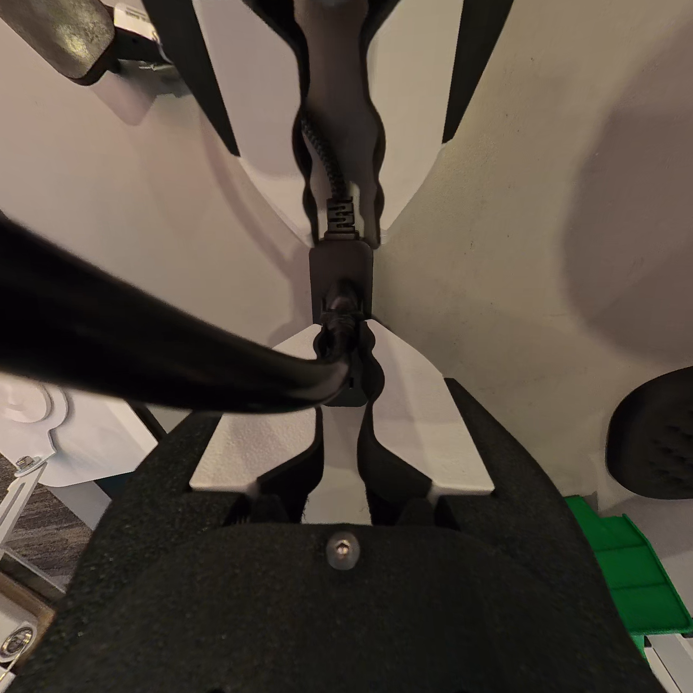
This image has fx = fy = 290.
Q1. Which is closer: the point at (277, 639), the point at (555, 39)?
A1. point at (277, 639)

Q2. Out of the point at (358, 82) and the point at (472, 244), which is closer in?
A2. point at (358, 82)

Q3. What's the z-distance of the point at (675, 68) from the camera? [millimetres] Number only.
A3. 144

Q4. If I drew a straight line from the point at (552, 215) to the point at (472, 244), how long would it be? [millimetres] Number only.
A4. 47

